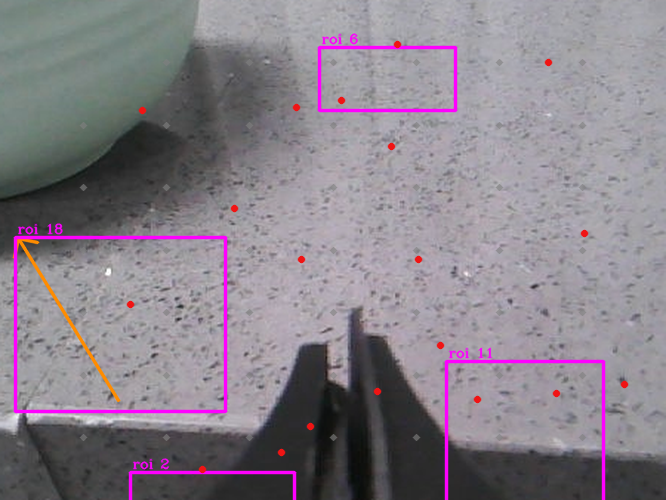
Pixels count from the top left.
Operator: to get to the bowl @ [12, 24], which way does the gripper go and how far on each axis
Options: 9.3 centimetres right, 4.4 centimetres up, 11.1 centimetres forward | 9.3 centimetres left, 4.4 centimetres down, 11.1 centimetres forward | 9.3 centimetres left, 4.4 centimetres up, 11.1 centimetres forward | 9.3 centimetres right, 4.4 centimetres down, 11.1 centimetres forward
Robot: 9.3 centimetres left, 4.4 centimetres up, 11.1 centimetres forward
